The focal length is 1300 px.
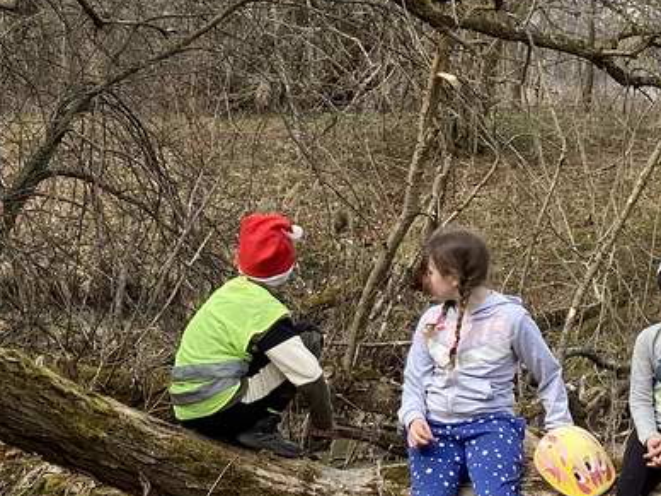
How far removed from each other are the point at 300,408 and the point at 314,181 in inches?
83.2

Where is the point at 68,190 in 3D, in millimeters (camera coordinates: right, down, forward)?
(-1511, -337, 7708)

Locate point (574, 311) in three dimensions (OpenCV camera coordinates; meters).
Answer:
(1.20, 0.31, 6.32)

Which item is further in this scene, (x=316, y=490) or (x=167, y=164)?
(x=167, y=164)

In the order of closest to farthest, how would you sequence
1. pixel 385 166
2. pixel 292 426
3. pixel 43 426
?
pixel 43 426 < pixel 292 426 < pixel 385 166

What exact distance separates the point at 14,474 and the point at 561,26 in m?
4.84

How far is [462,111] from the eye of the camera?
22.8 feet

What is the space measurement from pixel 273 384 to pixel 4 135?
3.54 metres

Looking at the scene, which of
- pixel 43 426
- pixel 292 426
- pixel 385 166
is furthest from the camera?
pixel 385 166

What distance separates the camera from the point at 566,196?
871cm

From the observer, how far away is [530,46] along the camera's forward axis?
5.89 metres

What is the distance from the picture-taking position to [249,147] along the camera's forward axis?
815cm

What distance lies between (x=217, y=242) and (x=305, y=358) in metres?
3.00

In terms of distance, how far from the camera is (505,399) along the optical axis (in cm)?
406

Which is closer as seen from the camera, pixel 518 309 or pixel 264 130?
pixel 518 309

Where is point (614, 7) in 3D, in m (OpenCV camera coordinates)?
(1.51, -1.28, 6.84)

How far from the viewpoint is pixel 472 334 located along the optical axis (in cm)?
410

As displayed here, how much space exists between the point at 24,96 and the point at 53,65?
271 mm

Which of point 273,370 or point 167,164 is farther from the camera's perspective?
point 167,164

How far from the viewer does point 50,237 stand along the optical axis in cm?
690

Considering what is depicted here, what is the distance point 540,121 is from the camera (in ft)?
24.6

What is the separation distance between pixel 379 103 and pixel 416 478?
3837 mm

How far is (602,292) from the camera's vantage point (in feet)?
21.7
